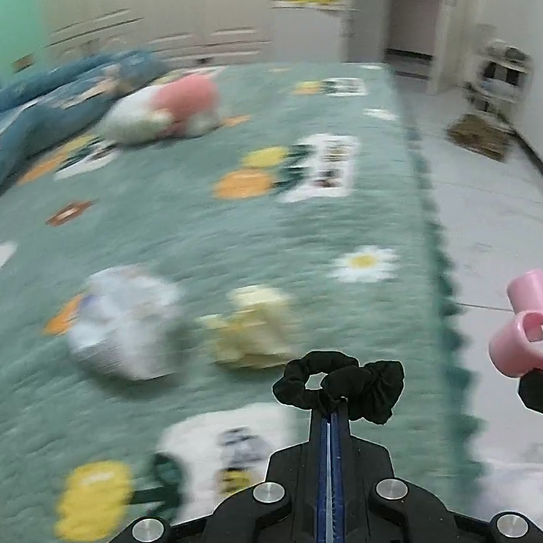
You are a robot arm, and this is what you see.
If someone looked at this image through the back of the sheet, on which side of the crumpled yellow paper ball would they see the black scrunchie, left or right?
left
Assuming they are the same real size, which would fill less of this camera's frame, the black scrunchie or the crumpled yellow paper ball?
the crumpled yellow paper ball
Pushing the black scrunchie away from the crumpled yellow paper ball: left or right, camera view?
right
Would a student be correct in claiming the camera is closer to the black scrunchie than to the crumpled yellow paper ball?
yes
